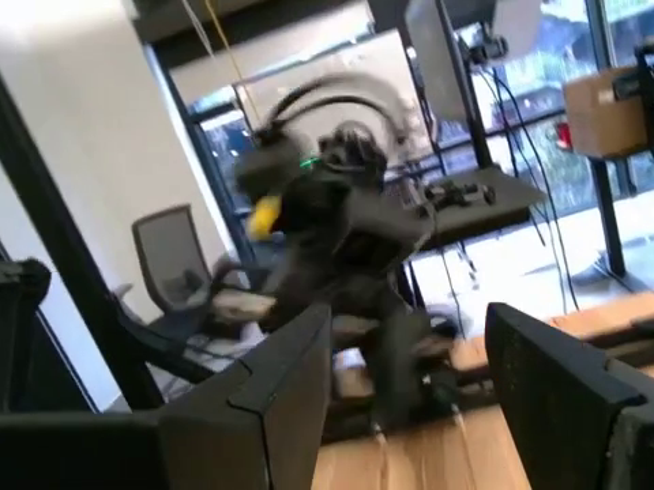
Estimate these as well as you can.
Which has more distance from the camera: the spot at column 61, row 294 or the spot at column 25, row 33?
It would be the spot at column 25, row 33.
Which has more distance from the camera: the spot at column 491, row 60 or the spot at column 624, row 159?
It would be the spot at column 624, row 159.
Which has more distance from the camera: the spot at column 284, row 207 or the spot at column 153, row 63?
It would be the spot at column 153, row 63.
